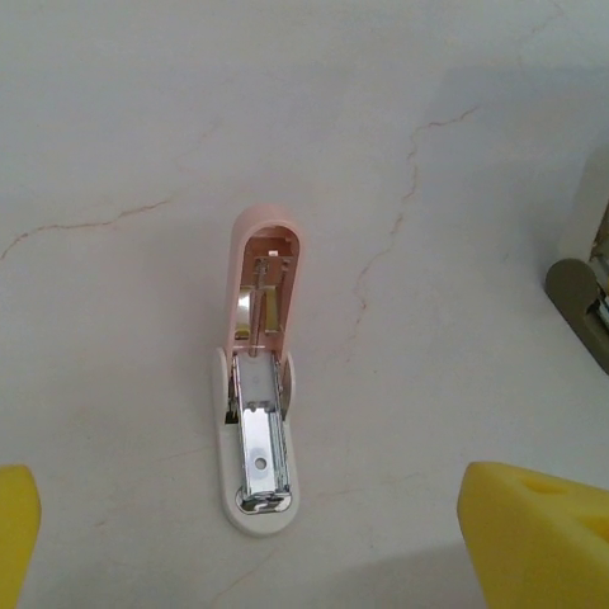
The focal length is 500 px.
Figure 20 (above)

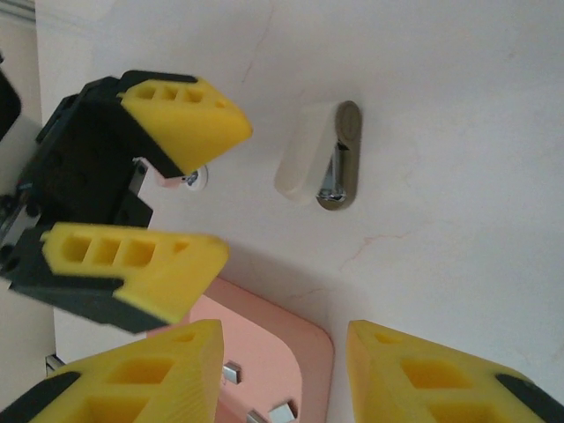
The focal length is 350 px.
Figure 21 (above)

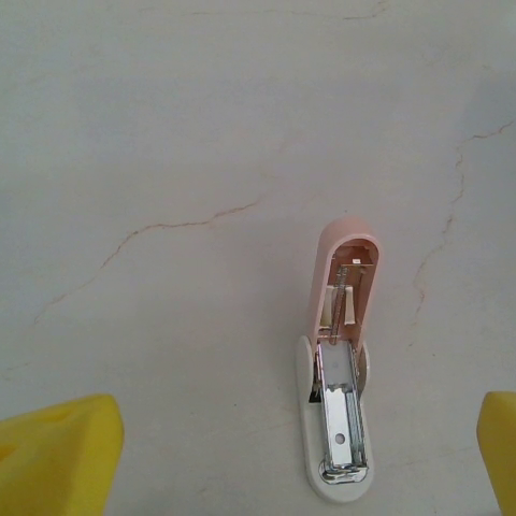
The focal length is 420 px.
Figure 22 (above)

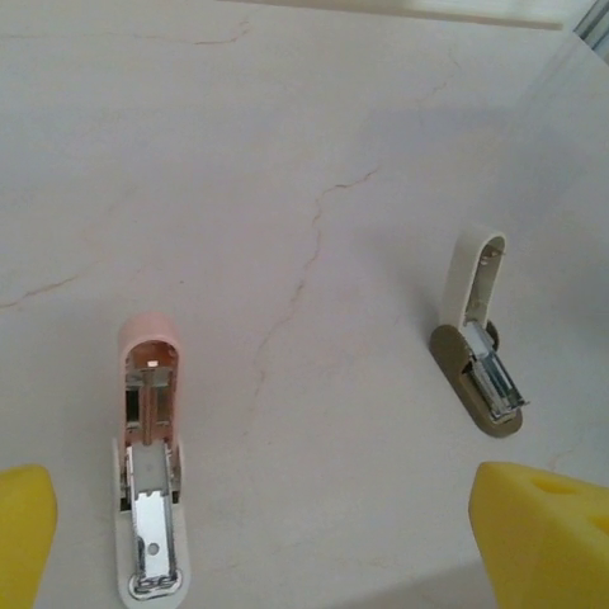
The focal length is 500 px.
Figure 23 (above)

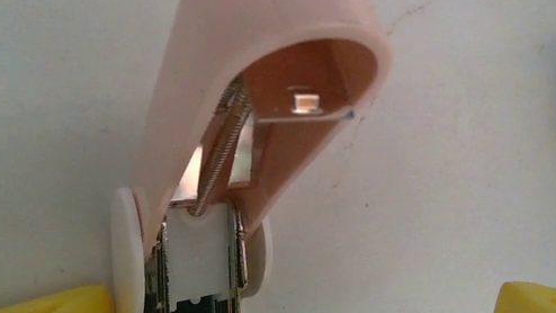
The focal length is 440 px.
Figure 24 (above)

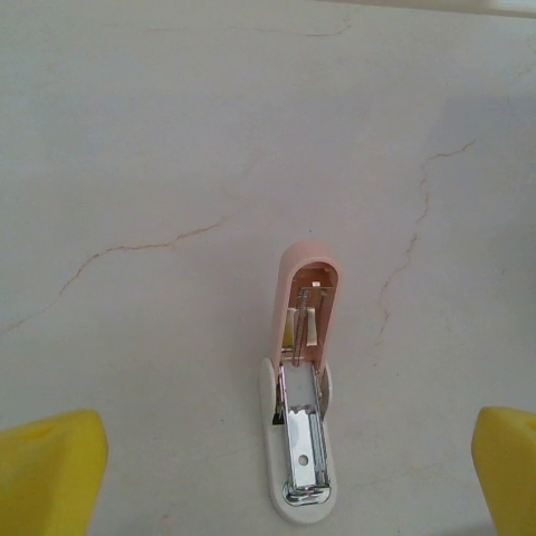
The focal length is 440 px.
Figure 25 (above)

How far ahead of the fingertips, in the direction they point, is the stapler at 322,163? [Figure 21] about 4.5 inches
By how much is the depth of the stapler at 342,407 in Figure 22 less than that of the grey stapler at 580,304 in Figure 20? 2.6 inches
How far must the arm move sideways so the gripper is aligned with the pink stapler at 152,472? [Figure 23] left by 1.6 inches
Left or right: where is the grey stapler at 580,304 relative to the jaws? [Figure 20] right
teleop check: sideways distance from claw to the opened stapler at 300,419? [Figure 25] right by 0.2 inches
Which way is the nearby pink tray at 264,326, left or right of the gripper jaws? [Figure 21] left
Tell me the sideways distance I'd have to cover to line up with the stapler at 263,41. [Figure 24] left by 0.2 inches
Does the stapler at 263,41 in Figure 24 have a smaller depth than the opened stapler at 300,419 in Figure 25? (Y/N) Y
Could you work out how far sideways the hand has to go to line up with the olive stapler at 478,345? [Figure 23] right by 4.6 inches
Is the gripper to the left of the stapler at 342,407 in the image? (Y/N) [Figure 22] Y
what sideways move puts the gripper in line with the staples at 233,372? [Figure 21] left by 1.6 inches
